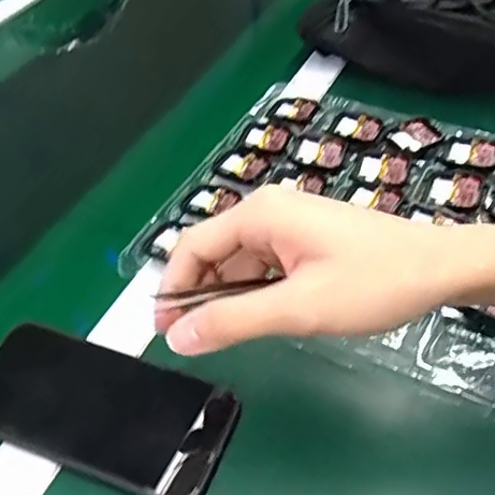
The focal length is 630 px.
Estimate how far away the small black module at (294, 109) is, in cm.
58.1
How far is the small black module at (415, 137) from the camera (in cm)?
53.7
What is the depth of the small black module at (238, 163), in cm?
52.3
